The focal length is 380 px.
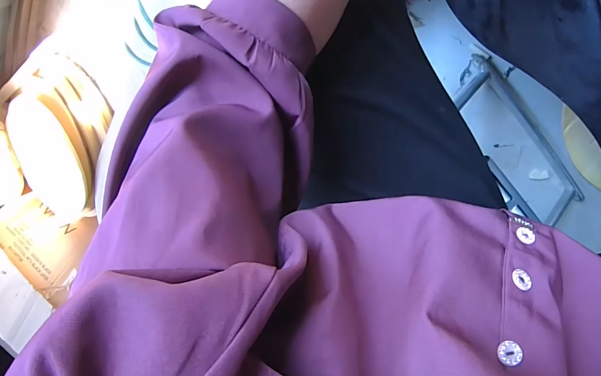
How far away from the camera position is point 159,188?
0.564ft

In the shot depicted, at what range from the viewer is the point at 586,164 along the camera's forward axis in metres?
0.575

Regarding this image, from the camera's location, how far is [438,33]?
1.924ft

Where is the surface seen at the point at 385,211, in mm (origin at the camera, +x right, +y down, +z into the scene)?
(49, 14, 215)

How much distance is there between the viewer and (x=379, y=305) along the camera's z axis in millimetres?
181

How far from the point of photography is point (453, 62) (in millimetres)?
596

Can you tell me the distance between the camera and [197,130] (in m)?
0.193

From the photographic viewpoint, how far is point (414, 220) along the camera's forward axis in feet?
0.661

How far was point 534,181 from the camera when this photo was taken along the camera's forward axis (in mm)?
648

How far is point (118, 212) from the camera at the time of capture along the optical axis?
0.165 meters

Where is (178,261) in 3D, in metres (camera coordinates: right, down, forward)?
(-0.050, 0.028, 0.145)

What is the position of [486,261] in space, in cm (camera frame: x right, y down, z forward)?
(8.8, 3.5, 16.4)
